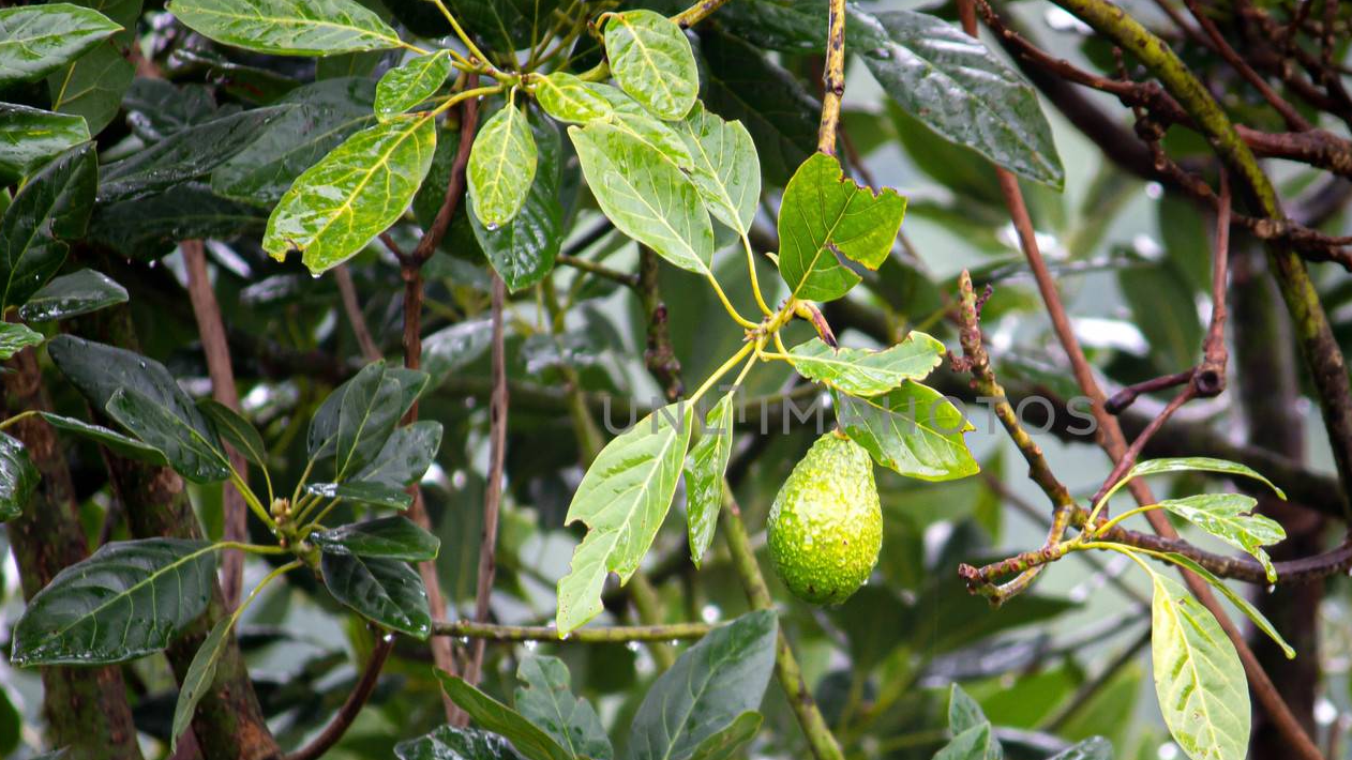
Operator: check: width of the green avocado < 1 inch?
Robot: No.
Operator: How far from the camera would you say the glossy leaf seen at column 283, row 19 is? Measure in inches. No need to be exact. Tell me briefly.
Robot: Roughly 43 inches.
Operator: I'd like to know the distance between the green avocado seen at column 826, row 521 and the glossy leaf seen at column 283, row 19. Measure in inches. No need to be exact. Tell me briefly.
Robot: About 17 inches.
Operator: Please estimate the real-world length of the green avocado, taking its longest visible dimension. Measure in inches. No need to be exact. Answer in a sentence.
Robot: I make the green avocado about 4 inches.
